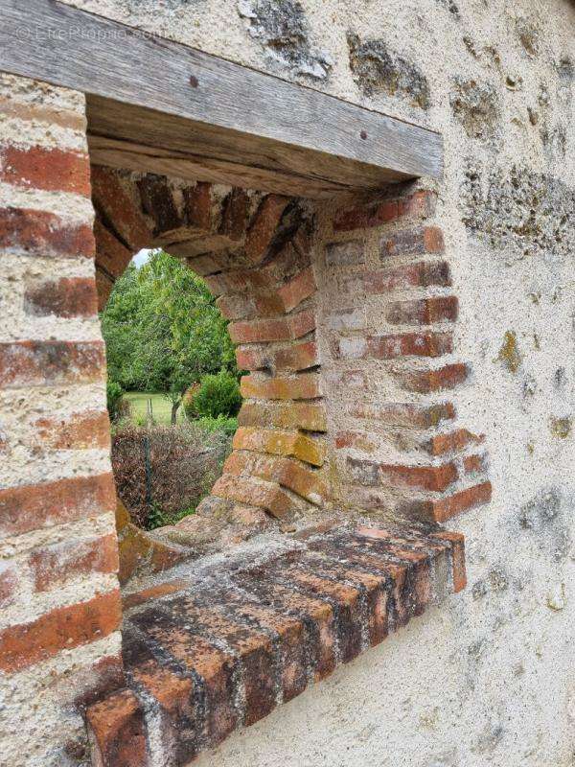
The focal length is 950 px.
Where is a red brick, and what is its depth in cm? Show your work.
Pixel: (200, 665)
Endpoints: (156, 610), (237, 723)
Apparent size = √((237 - 156)² + (723 - 610)²) = 139 px
Real size ≈ 20.6 cm
Depth = focal length · real size / apparent size = 950 · 20.6 / 139 = 140.8 cm
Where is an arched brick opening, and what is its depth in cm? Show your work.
Pixel: (259, 330)
Endpoints: (187, 183), (299, 514)
Apparent size = √((299 - 187)² + (514 - 183)²) = 349 px
Real size ≈ 64.4 cm
Depth = focal length · real size / apparent size = 950 · 64.4 / 349 = 175.3 cm
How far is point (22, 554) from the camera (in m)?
1.331
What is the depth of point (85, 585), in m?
1.358
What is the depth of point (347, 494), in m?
1.754
